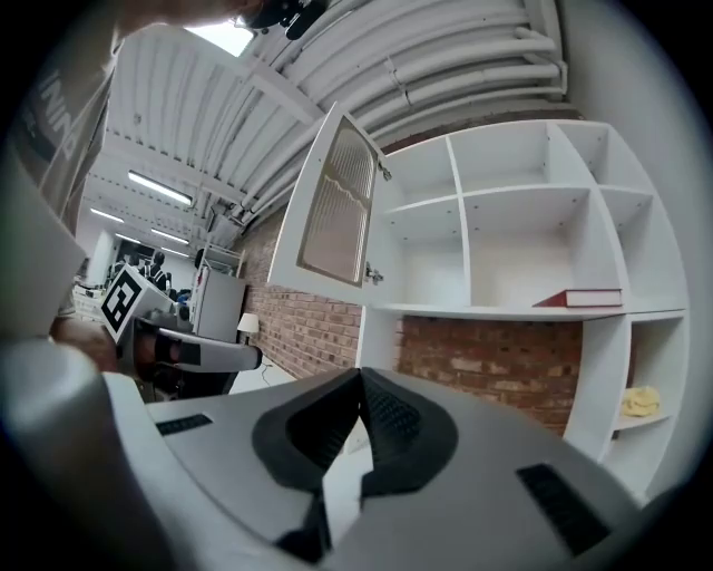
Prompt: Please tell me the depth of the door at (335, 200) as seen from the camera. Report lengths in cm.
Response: Roughly 40.3 cm

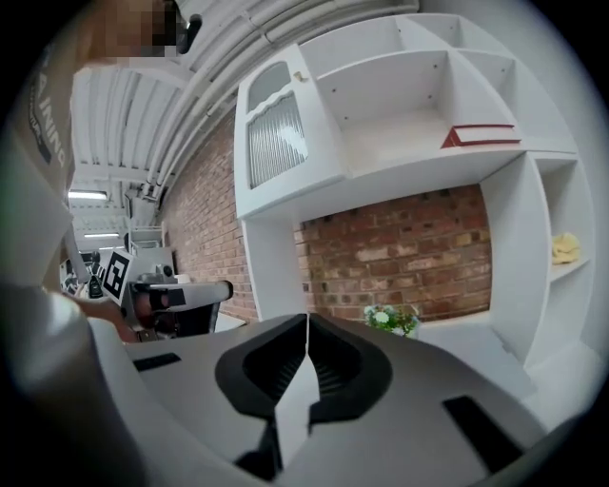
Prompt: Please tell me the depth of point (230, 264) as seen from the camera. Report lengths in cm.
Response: Roughly 92.5 cm

